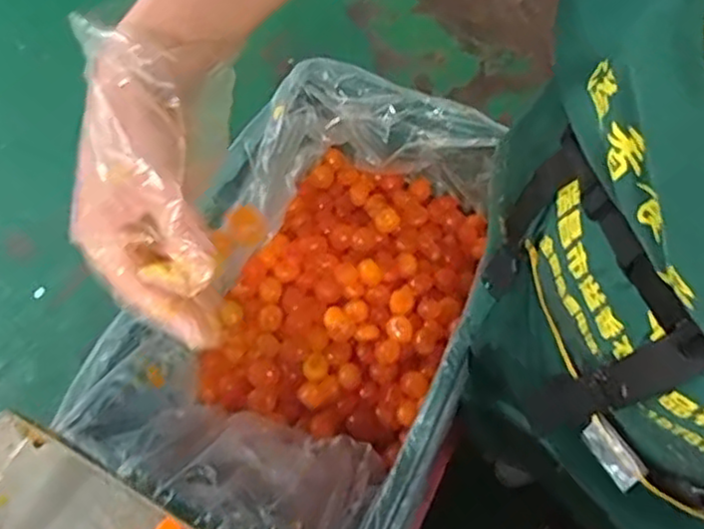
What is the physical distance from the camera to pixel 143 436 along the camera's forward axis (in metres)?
0.66

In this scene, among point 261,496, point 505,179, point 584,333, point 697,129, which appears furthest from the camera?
point 261,496

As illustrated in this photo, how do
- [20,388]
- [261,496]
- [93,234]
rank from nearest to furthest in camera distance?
[93,234] → [261,496] → [20,388]

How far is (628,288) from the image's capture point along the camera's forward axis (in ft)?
1.21

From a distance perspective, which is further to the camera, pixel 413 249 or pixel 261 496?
pixel 413 249

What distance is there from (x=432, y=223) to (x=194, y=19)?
1.780ft

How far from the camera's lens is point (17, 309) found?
5.099 feet

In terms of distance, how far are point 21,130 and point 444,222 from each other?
1521mm

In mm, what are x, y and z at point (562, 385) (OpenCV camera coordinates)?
(149, 83, 488)

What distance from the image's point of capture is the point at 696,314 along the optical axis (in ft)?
0.91

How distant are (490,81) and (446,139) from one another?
101.9 cm

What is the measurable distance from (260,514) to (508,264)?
1.043 feet

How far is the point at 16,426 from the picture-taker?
51.2 centimetres

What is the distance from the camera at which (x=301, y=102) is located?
79.1 centimetres

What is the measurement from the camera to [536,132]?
1.459 feet

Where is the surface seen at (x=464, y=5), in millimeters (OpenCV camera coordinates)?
(305, -697, 1779)

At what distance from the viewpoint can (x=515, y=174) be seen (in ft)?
1.51

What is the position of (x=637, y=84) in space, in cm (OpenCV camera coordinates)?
(11.0, -6.9, 25.2)

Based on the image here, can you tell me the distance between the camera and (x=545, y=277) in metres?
0.44

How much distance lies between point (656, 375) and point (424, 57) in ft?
5.00

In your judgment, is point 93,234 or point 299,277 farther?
point 299,277

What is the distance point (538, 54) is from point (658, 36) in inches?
61.29

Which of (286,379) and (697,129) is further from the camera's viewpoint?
(286,379)
